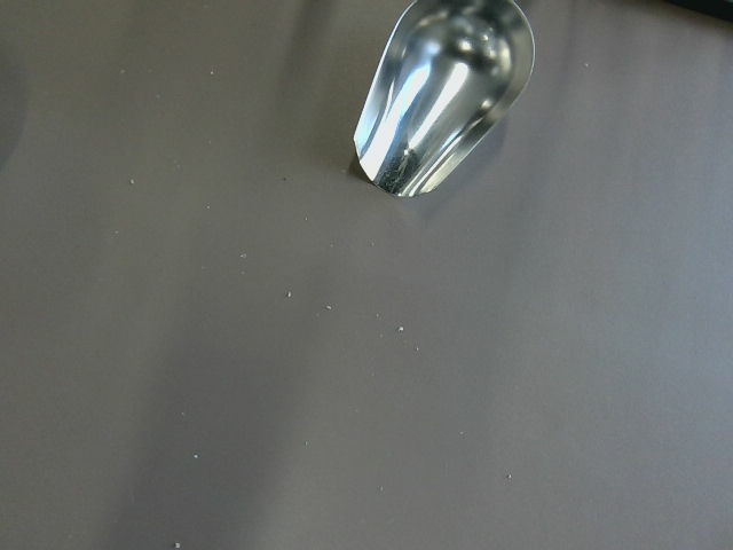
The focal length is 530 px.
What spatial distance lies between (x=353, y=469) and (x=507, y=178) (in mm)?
230

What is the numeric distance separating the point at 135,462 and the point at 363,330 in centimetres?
17.2

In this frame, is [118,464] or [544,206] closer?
[118,464]

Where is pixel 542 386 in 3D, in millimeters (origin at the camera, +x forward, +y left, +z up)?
(363, -120, -78)

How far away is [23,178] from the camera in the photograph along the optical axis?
0.373m

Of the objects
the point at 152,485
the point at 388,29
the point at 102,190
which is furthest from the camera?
the point at 388,29

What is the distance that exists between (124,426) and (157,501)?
0.174 feet

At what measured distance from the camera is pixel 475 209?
380 mm

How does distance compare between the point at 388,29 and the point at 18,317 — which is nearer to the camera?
the point at 18,317

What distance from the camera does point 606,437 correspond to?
14.16 inches

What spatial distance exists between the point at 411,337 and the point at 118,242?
0.702 ft

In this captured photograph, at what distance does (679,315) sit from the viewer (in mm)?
374

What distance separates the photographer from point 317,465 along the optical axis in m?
0.350

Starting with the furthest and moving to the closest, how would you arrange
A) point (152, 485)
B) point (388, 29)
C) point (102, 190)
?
point (388, 29)
point (102, 190)
point (152, 485)

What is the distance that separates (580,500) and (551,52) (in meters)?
0.322

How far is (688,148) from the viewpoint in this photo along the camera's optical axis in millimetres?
393

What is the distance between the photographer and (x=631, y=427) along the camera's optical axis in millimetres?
361

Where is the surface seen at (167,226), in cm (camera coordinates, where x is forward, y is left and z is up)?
(37.1, 14.0, 3.3)

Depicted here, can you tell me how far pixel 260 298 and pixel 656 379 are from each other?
0.280m

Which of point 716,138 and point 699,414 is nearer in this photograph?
point 699,414

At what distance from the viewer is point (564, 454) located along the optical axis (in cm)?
35.7

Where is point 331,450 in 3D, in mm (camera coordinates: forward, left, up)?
(352, 24, -118)

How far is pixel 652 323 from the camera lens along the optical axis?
0.372 meters
